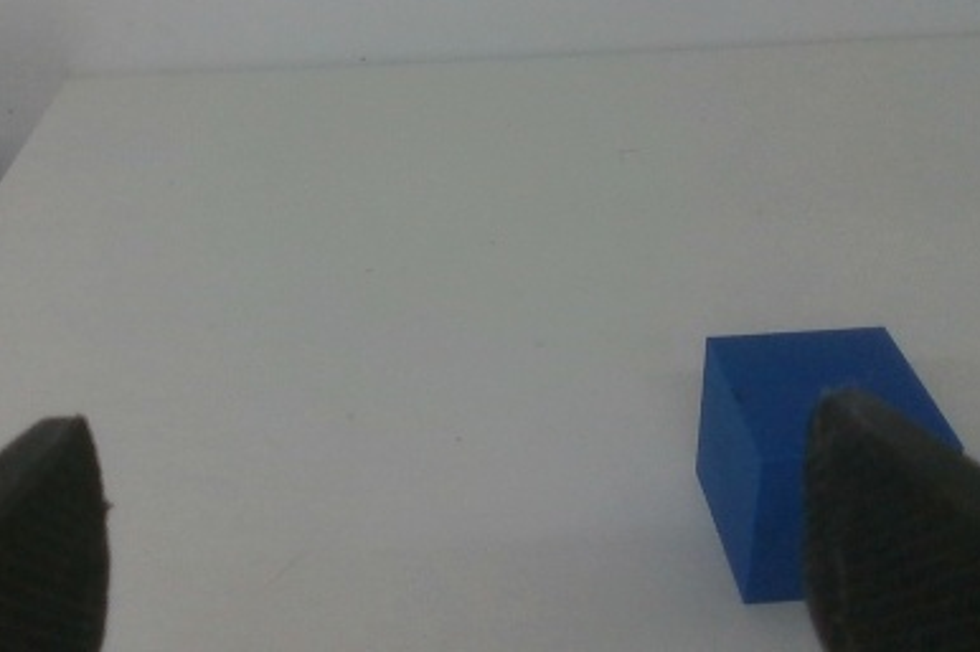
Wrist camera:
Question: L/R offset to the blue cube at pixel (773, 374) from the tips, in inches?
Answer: right by 3

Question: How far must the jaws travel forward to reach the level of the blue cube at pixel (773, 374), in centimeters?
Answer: 17

